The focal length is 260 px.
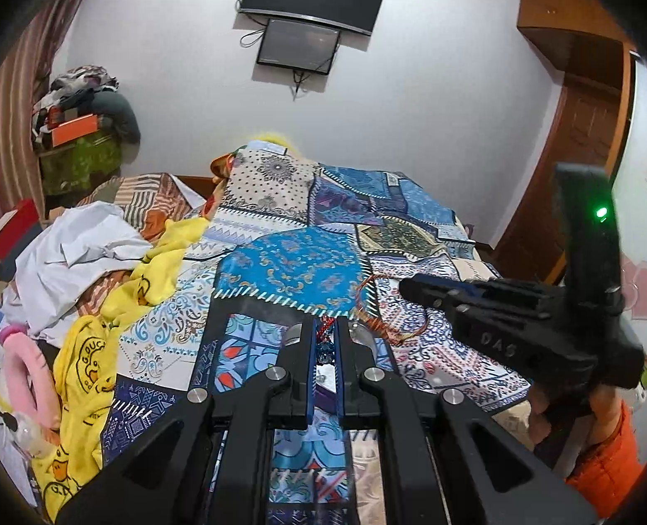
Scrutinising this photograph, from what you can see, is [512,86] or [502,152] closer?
[512,86]

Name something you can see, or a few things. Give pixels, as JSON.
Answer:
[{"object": "dark screen", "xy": [310, 7]}, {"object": "pink cloth", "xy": [23, 366]}]

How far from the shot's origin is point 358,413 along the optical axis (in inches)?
2.53

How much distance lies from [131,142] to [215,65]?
2.328 ft

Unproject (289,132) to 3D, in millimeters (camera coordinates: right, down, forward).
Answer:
(-202, -768, 1359)

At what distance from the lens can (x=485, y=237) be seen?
2105 millimetres

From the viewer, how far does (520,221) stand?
68.53 inches

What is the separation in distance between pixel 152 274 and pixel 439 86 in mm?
1768

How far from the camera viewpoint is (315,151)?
4.779 ft

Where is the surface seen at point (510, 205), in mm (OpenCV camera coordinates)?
(1749, -529, 1871)

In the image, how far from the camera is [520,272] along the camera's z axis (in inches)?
65.69

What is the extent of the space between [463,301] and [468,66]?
1.898 metres

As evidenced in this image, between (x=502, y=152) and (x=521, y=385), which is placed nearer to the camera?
(x=521, y=385)

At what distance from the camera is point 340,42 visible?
1027 mm

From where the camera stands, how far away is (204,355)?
24.0 cm

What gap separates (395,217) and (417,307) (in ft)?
1.139

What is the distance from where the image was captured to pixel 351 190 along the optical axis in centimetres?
81.0

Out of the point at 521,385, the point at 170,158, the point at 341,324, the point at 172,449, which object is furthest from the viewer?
the point at 170,158
